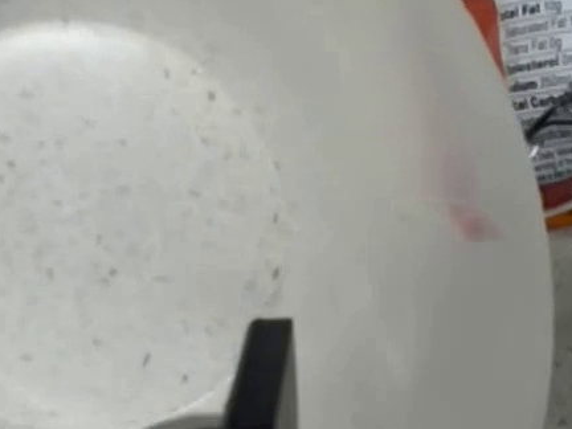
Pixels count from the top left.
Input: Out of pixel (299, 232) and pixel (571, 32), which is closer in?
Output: Pixel (571, 32)
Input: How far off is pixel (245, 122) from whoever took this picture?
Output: About 23.7 centimetres
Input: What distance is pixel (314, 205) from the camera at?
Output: About 23.7 centimetres
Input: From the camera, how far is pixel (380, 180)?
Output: About 21.9 centimetres
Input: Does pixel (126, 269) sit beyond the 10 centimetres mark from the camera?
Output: Yes
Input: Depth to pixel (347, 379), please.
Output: About 23.2 centimetres
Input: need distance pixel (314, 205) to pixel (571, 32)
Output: About 7.6 centimetres
